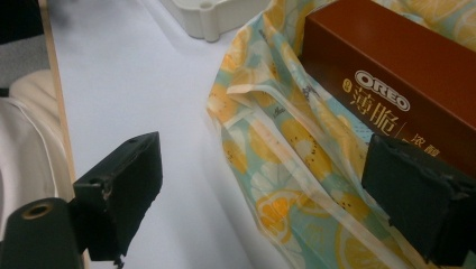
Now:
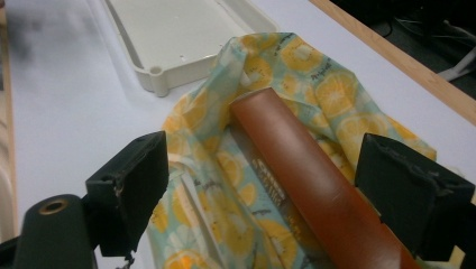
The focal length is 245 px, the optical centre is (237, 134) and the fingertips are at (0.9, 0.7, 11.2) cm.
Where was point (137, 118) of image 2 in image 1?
[189, 64]
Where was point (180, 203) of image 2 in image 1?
[260, 138]
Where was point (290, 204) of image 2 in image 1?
[418, 111]
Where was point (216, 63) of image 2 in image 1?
out of view
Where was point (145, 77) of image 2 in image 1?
[194, 17]
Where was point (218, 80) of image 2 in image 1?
out of view
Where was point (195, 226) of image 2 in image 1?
[288, 160]
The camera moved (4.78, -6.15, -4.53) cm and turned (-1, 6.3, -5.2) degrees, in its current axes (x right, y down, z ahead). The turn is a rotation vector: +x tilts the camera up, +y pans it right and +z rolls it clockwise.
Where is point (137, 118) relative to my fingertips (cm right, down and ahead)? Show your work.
Match in image 1: (189, 64)
Lens distortion: small
Without the rotation = (189, 64) rotated by (1, -6.3, 5.2) degrees = (167, 52)
Shift in y = 52 − 118 = -66 px
Pixels from centre = 52 − 134 = -82 px
Depth = (focal length × move down − pixels from centre × move ahead) / shift = (245 × (-6.15) − (-82) × (-4.53)) / (-66) = (-1506.75 − 371.46) / (-66) = -1878.21 / (-66) = 28.5 cm
Right of the camera = (x − centre x) × depth / focal length = (137 − 237) × 28.5 / 245 = -11.6 cm
Down from the camera = (y − centre y) × depth / focal length = (118 − 134) × 28.5 / 245 = -1.9 cm
Offset = (right, down, depth) − fingertips = (-11.6, -1.9, 28.5) − (0.9, 0.7, 11.2) = (-12.5, -2.6, 17.3) cm
Between the fingers? no
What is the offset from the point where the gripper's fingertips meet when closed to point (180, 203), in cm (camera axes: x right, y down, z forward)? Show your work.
Match in image 1: (260, 138)
Lens distortion: small
Without the rotation = (260, 138) rotated by (1, -6.3, 5.2) degrees = (233, 135)
Shift in y = 135 − 203 = -68 px
Pixels from centre = 135 − 134 = 1 px
Depth = (focal length × move down − pixels from centre × move ahead) / shift = (245 × (-6.15) − 1 × (-4.53)) / (-68) = (-1506.75 − (-4.53)) / (-68) = -1502.22 / (-68) = 22.1 cm
Right of the camera = (x − centre x) × depth / focal length = (180 − 237) × 22.1 / 245 = -5.1 cm
Down from the camera = (y − centre y) × depth / focal length = (203 − 134) × 22.1 / 245 = 6.2 cm
Offset = (right, down, depth) − fingertips = (-5.1, 6.2, 22.1) − (0.9, 0.7, 11.2) = (-6.0, 5.5, 10.9) cm
Between the fingers? no
